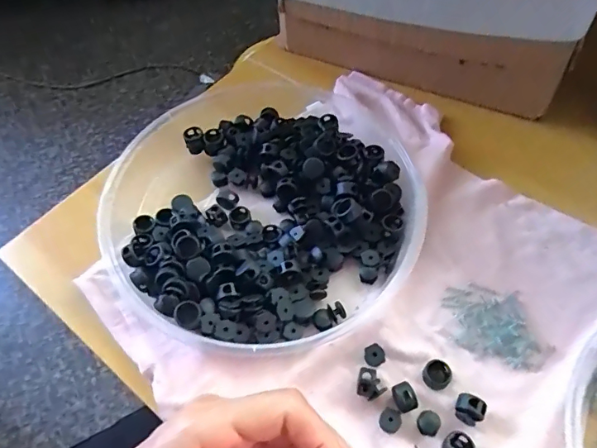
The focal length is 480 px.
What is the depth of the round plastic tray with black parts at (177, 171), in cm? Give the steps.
Edge pixels: (96, 214), (428, 214)
True size ≈ 25.8 cm
Size in pixels = 428 − 96 = 332 px
Distance from the camera = focal length × true size ÷ size in pixels = 480 × 25.8 ÷ 332 = 37.3 cm
